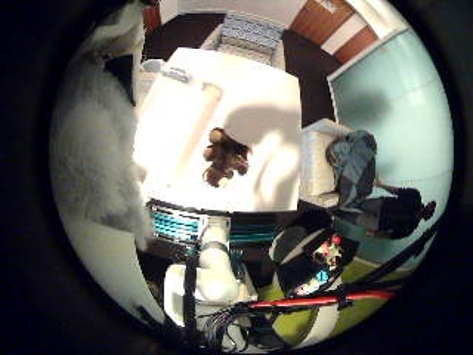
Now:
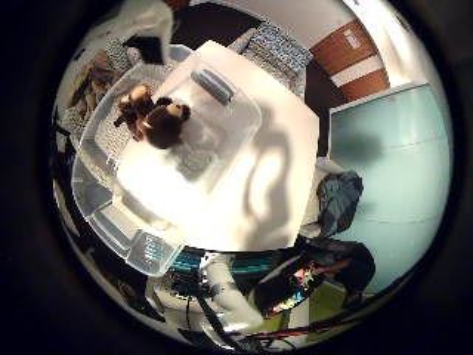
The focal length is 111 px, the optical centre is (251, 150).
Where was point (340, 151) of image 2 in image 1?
[351, 115]
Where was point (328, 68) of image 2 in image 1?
[316, 39]
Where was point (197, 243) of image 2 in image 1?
[189, 202]
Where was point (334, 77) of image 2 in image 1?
[325, 46]
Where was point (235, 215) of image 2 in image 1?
hidden
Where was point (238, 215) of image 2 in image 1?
hidden
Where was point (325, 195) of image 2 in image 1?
[337, 160]
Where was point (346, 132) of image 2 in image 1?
[350, 94]
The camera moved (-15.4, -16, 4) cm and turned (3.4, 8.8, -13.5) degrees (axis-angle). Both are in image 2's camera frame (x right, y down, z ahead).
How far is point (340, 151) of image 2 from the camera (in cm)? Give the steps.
In image 1: (351, 115)
Lens distortion: too large to triangulate
Estimated depth ≈ 195.0 cm
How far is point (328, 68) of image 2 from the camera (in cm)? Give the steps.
In image 1: (316, 39)
Lens distortion: too large to triangulate
Estimated depth ≈ 293.6 cm
